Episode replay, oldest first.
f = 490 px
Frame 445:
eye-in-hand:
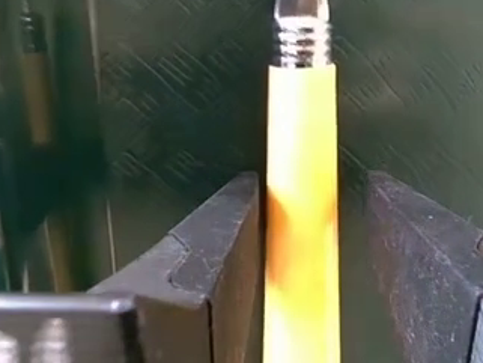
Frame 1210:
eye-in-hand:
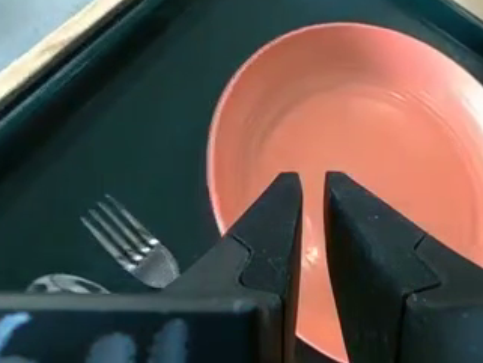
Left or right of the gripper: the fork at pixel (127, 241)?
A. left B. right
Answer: A. left
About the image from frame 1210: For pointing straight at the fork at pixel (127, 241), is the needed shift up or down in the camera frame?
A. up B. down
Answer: B. down
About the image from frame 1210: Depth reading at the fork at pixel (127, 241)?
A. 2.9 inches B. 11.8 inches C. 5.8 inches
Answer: B. 11.8 inches
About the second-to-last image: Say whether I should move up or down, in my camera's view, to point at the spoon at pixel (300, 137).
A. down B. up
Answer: B. up
